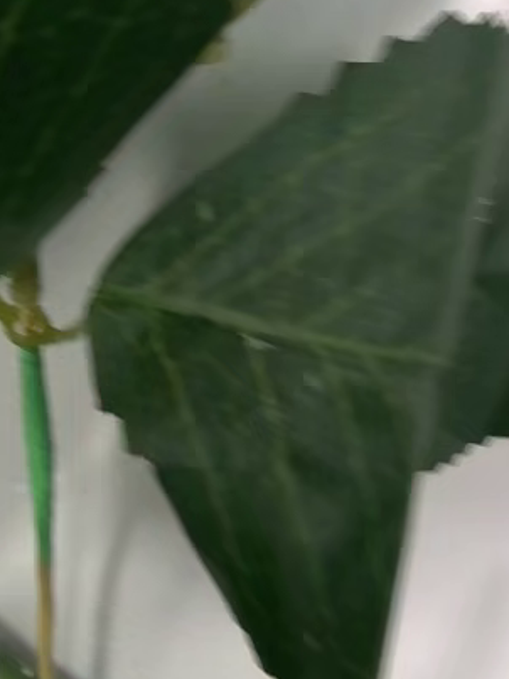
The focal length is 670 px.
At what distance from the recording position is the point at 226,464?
70 millimetres

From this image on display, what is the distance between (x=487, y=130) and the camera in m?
0.073

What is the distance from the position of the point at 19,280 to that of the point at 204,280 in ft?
0.177

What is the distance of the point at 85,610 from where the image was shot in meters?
0.145

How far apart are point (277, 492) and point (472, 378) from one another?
6.8 cm

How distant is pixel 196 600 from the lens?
0.146m

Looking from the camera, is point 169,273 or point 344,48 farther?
point 344,48

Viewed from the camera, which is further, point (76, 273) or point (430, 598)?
point (430, 598)

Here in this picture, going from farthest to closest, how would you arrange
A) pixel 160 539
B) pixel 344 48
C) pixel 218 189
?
pixel 160 539
pixel 344 48
pixel 218 189

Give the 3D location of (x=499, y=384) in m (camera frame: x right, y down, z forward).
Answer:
(0.047, 0.009, 0.127)

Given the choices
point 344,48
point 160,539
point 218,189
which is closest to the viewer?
point 218,189

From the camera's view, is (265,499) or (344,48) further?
(344,48)

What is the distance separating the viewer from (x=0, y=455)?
128 millimetres

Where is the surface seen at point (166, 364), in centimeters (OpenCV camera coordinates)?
(-0.9, 0.3, 7.0)

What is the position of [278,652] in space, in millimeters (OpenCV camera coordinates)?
(3, 34, 76)

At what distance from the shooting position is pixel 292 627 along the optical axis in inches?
2.97

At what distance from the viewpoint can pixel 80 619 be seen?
0.477 ft

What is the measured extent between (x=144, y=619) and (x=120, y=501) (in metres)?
0.031

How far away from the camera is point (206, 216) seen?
0.069 metres

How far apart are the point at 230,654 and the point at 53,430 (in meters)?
0.067

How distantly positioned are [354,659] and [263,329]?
41 mm

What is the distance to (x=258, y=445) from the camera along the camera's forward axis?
0.070m
